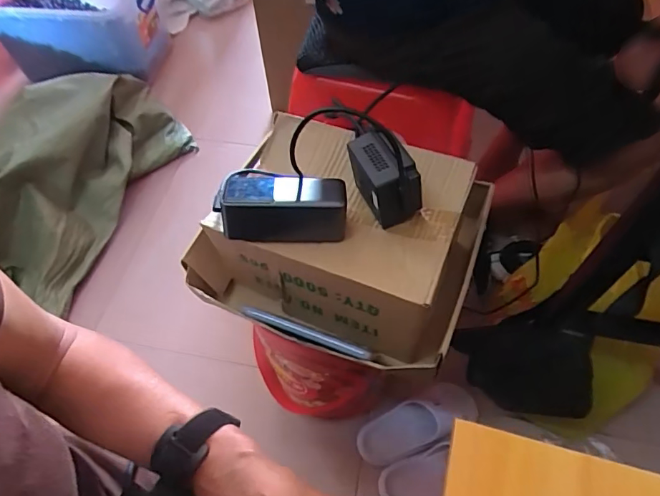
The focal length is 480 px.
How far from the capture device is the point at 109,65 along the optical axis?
3.923ft

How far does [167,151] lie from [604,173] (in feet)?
2.994

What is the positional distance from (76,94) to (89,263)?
1.263 feet

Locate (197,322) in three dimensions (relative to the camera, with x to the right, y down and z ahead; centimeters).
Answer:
(-37.1, 21.0, 135.6)

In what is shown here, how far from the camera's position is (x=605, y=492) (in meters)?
0.374

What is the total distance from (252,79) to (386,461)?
3.273ft

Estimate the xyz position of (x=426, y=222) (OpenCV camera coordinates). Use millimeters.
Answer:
(104, -27, 521)

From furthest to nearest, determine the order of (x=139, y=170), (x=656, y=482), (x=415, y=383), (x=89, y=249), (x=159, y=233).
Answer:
1. (x=159, y=233)
2. (x=139, y=170)
3. (x=89, y=249)
4. (x=415, y=383)
5. (x=656, y=482)

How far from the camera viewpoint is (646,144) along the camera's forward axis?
0.627 m

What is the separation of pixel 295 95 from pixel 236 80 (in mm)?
441

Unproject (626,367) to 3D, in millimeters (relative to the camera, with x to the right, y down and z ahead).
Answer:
(476, 191, 775)

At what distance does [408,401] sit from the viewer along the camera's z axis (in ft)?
2.826

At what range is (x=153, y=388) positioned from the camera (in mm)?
341

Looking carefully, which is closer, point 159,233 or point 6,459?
point 6,459

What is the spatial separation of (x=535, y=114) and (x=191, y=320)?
1038 mm

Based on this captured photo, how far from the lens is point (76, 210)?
1.043m

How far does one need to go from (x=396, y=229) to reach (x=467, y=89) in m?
0.289

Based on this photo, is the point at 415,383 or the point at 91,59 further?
the point at 91,59

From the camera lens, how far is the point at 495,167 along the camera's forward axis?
1072 mm

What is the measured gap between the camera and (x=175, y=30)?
1450mm

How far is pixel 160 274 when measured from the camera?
1.328 metres

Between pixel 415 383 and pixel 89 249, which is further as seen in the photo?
pixel 89 249

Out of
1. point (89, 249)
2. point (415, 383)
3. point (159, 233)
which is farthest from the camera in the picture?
point (159, 233)
